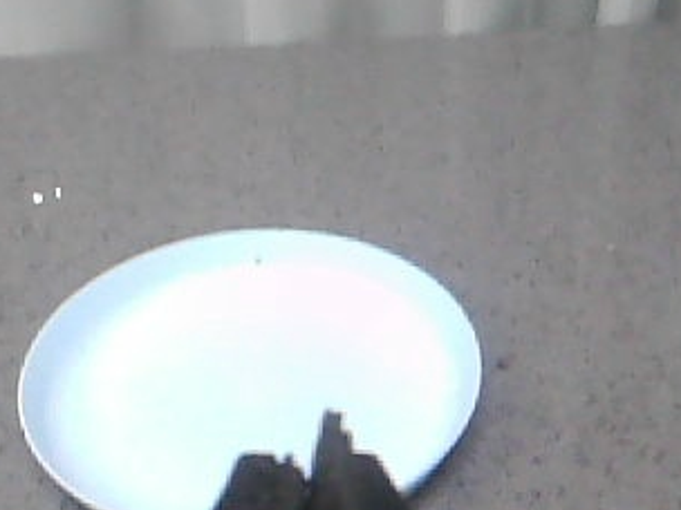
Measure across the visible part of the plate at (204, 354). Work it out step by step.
True span ≈ 18.4 cm
Opposite edges: (22, 427), (472, 325)
Span in the image = √((472 - 22)² + (427 - 325)²) = 461 px
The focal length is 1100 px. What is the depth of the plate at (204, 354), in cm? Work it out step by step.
Distance from the camera = focal length × true span / span in the image = 1100 × 18.4 / 461 = 43.9 cm
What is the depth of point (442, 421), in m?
0.42
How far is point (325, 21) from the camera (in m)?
0.73
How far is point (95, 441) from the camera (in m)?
0.43
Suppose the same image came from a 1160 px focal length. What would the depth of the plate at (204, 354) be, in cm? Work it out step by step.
Distance from the camera = focal length × true span / span in the image = 1160 × 18.4 / 461 = 46.3 cm
